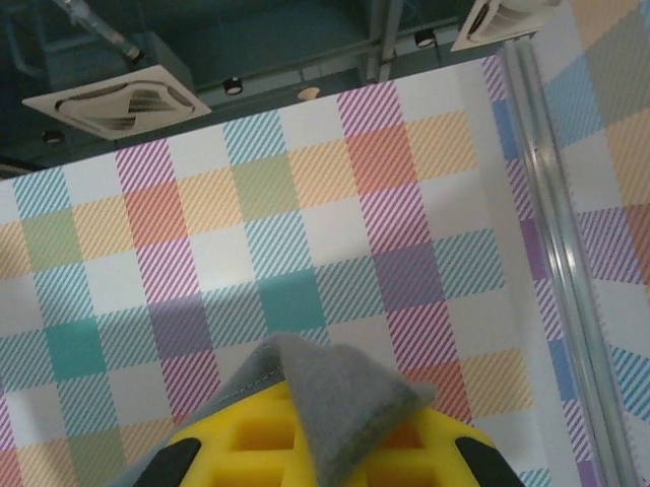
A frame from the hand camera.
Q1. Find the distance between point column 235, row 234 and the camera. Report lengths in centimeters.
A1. Around 59.5 cm

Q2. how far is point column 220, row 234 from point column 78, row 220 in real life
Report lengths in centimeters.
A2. Around 22.8 cm

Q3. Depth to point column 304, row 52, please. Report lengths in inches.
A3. Around 132.6 in

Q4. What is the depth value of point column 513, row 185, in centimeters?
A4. Around 56.5 cm

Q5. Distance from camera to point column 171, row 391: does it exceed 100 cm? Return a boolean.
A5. False

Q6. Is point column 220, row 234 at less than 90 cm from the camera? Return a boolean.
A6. True

